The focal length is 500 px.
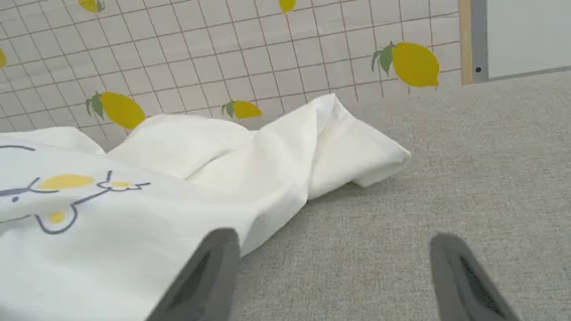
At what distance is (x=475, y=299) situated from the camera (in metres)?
0.085

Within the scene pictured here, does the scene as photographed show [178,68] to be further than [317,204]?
Yes

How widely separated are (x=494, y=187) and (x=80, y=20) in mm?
910

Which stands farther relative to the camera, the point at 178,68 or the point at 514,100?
the point at 178,68

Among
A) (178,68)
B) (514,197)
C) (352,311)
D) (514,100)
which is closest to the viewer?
(352,311)

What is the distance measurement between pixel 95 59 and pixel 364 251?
35.64 inches

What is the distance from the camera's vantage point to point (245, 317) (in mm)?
220

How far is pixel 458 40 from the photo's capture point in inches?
34.15

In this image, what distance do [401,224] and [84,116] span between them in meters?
0.969

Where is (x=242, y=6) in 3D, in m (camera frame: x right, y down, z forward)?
(-0.074, -0.271, 0.908)

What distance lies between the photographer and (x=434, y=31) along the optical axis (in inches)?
34.19

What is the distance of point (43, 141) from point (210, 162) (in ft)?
0.315

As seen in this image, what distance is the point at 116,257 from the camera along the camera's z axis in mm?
213

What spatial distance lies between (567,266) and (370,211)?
100mm

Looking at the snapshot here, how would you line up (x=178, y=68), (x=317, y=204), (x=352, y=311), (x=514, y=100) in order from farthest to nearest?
(x=178, y=68)
(x=514, y=100)
(x=317, y=204)
(x=352, y=311)

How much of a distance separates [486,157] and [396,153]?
2.38 inches

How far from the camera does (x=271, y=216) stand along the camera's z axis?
250mm

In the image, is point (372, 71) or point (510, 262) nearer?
point (510, 262)

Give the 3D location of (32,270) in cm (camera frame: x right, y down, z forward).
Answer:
(-9.9, 4.3, 19.7)

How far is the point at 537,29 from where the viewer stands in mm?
1020

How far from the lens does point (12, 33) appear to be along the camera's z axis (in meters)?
1.009

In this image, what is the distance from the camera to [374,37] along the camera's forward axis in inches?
35.18

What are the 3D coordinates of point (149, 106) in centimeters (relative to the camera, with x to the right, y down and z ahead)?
(-27.5, -10.9, 104.3)
